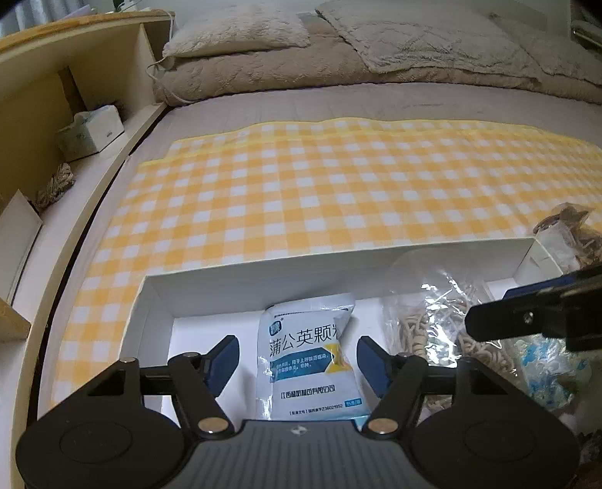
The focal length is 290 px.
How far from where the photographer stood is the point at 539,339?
0.125 meters

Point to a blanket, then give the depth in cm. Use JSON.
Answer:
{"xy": [375, 44], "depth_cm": 60.8}

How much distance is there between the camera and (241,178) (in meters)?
0.350

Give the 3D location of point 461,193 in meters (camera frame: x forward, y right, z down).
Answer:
(0.314, 0.198, -0.067)

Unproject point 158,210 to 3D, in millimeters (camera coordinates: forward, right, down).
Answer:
(316, -172, -44)

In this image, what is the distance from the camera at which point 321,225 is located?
0.281 metres

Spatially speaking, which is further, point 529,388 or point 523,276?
point 523,276

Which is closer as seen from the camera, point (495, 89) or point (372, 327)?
point (372, 327)

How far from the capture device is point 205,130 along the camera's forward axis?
485 mm

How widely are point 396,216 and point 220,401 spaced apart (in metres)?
0.237

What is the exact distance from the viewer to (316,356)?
157 millimetres

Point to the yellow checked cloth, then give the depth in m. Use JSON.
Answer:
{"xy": [338, 186], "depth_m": 0.329}

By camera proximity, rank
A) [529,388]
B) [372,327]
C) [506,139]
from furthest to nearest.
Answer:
[506,139]
[372,327]
[529,388]

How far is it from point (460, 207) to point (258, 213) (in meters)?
0.229

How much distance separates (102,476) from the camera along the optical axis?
0.032m

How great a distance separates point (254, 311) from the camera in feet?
0.682

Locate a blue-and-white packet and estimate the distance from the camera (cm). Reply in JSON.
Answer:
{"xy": [309, 364], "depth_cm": 15.7}

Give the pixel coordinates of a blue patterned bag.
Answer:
[545,367]

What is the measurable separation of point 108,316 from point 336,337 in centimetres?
20.1

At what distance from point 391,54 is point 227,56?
42.0 cm

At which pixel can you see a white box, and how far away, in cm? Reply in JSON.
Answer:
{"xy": [237, 278], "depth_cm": 18.7}

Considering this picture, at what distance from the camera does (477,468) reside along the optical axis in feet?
0.118
